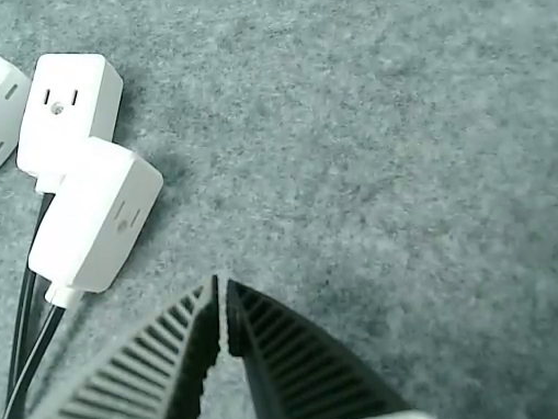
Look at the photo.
Of the spot at [75, 69] and the spot at [78, 233], the one sitting further away is the spot at [75, 69].
The spot at [556, 247] sits 16.4 centimeters from the camera.
From the viewpoint of this photo, the spot at [532, 42] is 19.2 centimeters away.
In this image, the depth of the spot at [512, 184] is roughly 17.3 centimeters.
The scene depth at the spot at [521, 227] is 16.7 centimeters.
The spot at [248, 105] has a depth from the camera of 20.0 centimeters.
The 3D distance between the spot at [512, 184] and the spot at [248, 105] comes to 10.2 centimeters.
